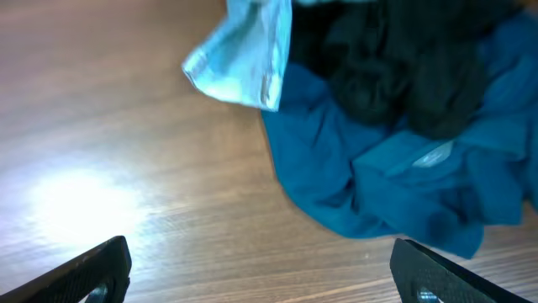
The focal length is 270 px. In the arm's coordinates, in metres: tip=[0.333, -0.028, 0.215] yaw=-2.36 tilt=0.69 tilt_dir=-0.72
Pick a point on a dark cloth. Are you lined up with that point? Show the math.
Dark cloth: at (391, 50)
Where the gripper would land if it went straight down: (279, 232)
Error right in the image ≈ 0.117 m
Error up in the image ≈ 0.179 m
Image right, in the arm's axes = (cos(yaw), sin(yaw)) = (cos(-2.36), sin(-2.36)) = (-0.710, -0.704)
Image up, in the arm's axes = (-sin(yaw), cos(yaw)) = (0.704, -0.710)
Move = error right × image right + error up × image up = 0.117 × (-0.710, -0.704) + 0.179 × (0.704, -0.710) = (0.043, -0.209) m
New position = tip + move = (0.333, -0.028) + (0.043, -0.209) = (0.376, -0.237) m
Length of the move = √(0.043² + (-0.209)²) = 0.213 m
Lined up (within 0.02 m)? 0.213 ≥ 0.02, so no
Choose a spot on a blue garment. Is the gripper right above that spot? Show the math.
Blue garment: at (380, 181)
Where the gripper would land if it went straight down: (279, 232)
Error right in the image ≈ 0.112 m
Error up in the image ≈ 0.054 m
Image right, in the arm's axes = (cos(yaw), sin(yaw)) = (cos(-2.36), sin(-2.36)) = (-0.710, -0.704)
Image up, in the arm's axes = (-sin(yaw), cos(yaw)) = (0.704, -0.710)
Move = error right × image right + error up × image up = 0.112 × (-0.710, -0.704) + 0.054 × (0.704, -0.710) = (-0.042, -0.117) m
New position = tip + move = (0.333, -0.028) + (-0.042, -0.117) = (0.291, -0.145) m
Length of the move = √((-0.042)² + (-0.117)²) = 0.124 m
Lined up (within 0.02 m)? 0.124 ≥ 0.02, so no
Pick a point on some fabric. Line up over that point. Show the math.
Fabric: at (234, 66)
Where the gripper would land if it went straight down: (279, 232)
Error right in the image ≈ -0.057 m
Error up in the image ≈ 0.209 m
Image right, in the arm's axes = (cos(yaw), sin(yaw)) = (cos(-2.36), sin(-2.36)) = (-0.710, -0.704)
Image up, in the arm's axes = (-sin(yaw), cos(yaw)) = (0.704, -0.710)
Move = error right × image right + error up × image up = -0.057 × (-0.710, -0.704) + 0.209 × (0.704, -0.710) = (0.188, -0.108) m
New position = tip + move = (0.333, -0.028) + (0.188, -0.108) = (0.521, -0.136) m
Length of the move = √(0.188² + (-0.108)²) = 0.217 m
Lined up before moving (within 0.02 m)? 0.217 ≥ 0.02, so no
